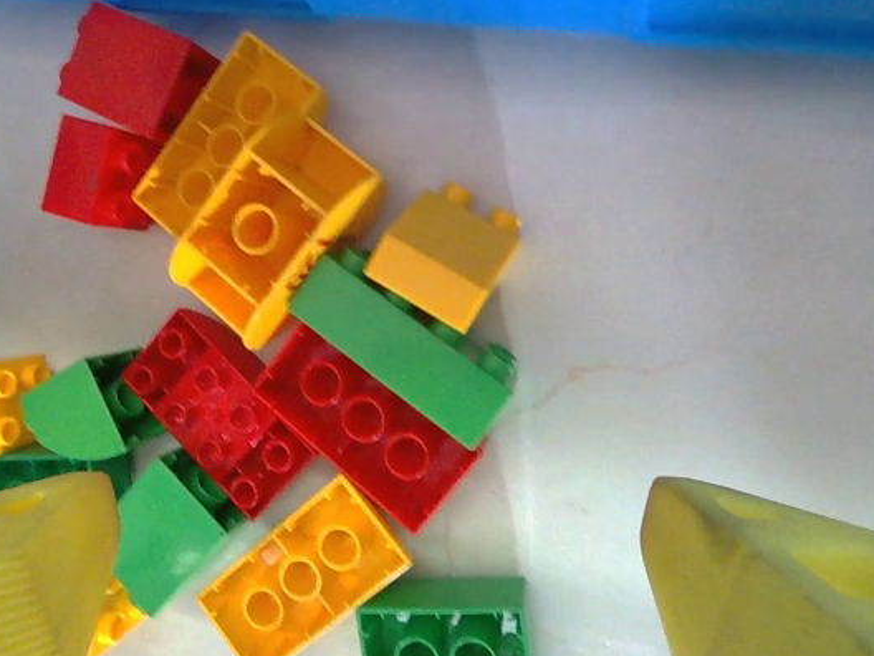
i want the green brick at (454, 381) where the yellow brick at (444, 257) is. how far left/right, up/down and forward/back in camera terms? I need it in m.
Answer: 0.002 meters to the left, 0.032 meters up, 0.003 meters forward
Quick one: the yellow brick at (444, 257) narrower than 0.06 meters?
Answer: yep
